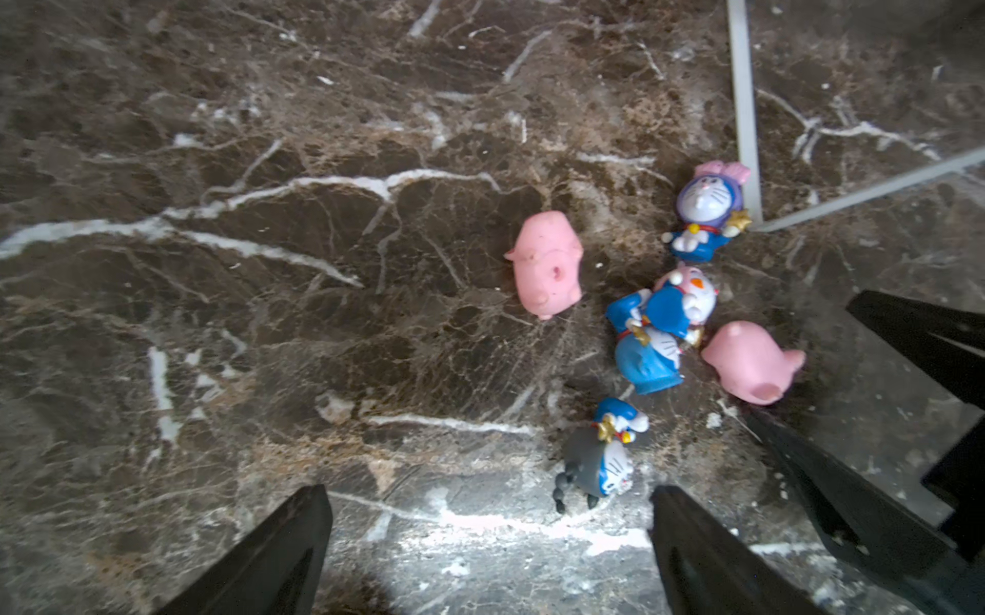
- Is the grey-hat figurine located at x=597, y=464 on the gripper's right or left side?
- Right
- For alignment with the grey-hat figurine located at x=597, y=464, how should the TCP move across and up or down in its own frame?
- 4.8 centimeters to the right, 3.8 centimeters down
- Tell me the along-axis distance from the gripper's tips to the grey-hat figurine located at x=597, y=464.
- 4.4 centimeters
